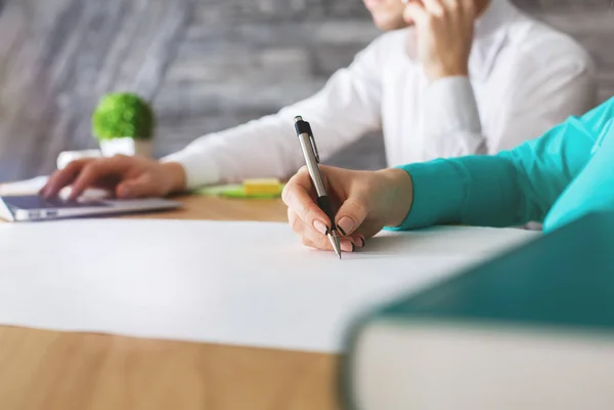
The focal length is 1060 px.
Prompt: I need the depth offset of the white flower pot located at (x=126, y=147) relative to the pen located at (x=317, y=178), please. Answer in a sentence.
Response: Taking the pen located at (x=317, y=178) as the reference, the white flower pot located at (x=126, y=147) is farther away by 0.61 metres.

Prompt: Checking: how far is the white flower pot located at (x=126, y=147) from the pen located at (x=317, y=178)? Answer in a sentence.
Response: The direct distance between the white flower pot located at (x=126, y=147) and the pen located at (x=317, y=178) works out to 0.67 metres.

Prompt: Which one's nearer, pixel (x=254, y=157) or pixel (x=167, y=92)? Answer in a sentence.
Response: Of pixel (x=254, y=157) and pixel (x=167, y=92), the one in front from the camera's view is pixel (x=254, y=157).

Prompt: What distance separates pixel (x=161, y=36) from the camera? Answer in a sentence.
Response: Pixel (x=161, y=36) has a depth from the camera of 2.00 metres.

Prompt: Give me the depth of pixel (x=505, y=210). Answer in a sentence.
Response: The camera sees pixel (x=505, y=210) at a depth of 1.12 metres.

